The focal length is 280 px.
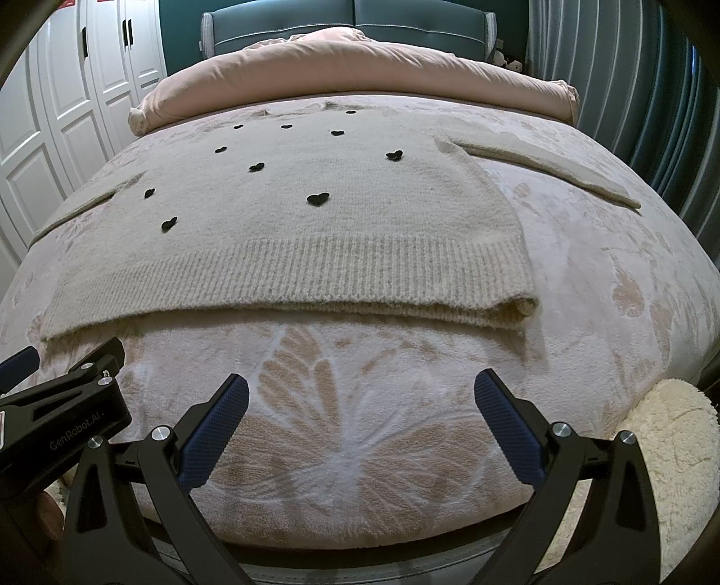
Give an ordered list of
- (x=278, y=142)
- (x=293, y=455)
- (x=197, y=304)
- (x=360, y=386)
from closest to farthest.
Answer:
(x=293, y=455) < (x=360, y=386) < (x=197, y=304) < (x=278, y=142)

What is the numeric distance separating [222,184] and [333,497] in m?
0.324

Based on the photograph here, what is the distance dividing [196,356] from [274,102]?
0.760 metres

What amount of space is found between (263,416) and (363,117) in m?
0.504

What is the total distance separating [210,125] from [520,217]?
0.696 metres

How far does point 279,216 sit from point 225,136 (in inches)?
14.20

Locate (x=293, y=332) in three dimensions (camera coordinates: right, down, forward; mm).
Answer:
(-40, 24, 163)

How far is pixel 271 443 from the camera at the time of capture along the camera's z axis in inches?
4.74

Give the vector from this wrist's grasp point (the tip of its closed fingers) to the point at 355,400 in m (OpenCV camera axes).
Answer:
(-0.004, 0.020, 0.008)

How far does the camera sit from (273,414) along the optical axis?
5.15 inches

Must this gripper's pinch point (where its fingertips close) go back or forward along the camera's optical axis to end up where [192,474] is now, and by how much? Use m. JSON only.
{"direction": "back", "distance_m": 0.074}

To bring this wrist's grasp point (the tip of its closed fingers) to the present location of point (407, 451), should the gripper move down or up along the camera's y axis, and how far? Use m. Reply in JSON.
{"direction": "down", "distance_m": 0.042}

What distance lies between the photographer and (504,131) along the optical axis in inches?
18.96

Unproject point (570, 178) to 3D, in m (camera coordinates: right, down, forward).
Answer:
(0.346, -0.187, 0.330)

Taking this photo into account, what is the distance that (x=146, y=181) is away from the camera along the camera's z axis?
1.030 feet

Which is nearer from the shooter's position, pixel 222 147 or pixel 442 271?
pixel 442 271

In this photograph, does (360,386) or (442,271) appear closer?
(360,386)

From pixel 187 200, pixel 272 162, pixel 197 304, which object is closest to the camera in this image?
pixel 197 304

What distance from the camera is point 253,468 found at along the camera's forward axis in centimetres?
11.1

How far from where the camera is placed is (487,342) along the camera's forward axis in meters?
0.156

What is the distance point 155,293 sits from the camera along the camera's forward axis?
0.175 meters

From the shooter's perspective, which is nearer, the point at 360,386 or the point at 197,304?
the point at 360,386

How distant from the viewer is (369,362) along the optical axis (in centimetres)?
15.1

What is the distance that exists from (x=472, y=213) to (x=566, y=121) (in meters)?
1.215

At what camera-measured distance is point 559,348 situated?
0.493 ft

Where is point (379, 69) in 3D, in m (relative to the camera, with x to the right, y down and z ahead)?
(0.055, -0.671, 0.634)

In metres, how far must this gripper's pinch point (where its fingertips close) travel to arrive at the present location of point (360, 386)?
0.019
